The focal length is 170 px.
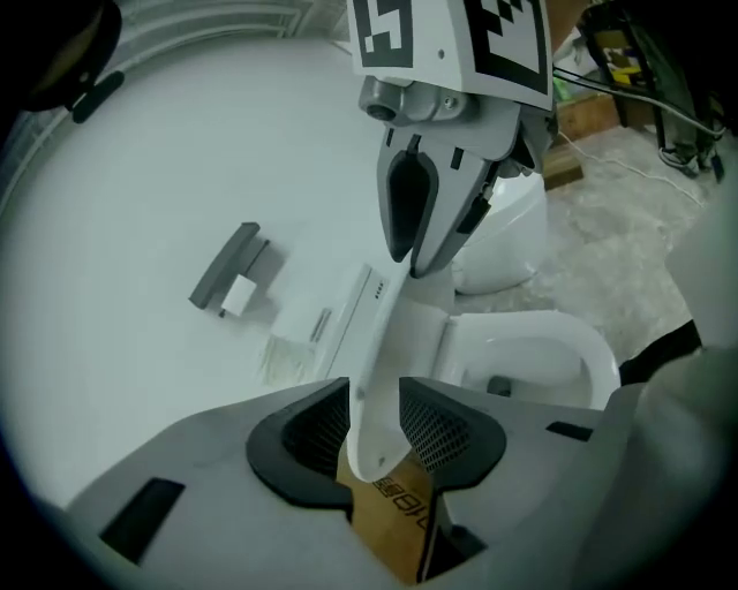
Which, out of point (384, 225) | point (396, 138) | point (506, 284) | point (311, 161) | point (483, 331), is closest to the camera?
point (396, 138)

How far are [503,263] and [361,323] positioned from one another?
2.143ft

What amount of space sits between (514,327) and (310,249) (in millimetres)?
675

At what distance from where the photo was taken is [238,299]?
410 mm

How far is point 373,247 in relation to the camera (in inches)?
31.25

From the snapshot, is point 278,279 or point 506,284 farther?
point 506,284

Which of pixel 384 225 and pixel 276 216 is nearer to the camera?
pixel 384 225

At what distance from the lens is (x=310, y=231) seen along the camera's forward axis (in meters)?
0.628

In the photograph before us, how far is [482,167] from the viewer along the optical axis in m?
0.064

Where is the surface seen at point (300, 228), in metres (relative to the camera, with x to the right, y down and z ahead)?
(-0.275, -0.244, 0.605)

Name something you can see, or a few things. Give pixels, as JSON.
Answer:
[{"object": "seat", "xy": [594, 358]}]

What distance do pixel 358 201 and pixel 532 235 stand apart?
0.762 m

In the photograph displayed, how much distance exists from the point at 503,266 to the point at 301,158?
0.997 metres

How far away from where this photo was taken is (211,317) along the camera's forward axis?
0.406 m

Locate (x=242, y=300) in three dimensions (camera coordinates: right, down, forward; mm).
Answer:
(-362, 19, 416)

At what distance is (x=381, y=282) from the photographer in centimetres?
42.5

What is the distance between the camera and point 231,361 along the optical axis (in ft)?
1.387

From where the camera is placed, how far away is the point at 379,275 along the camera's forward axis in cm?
42.6
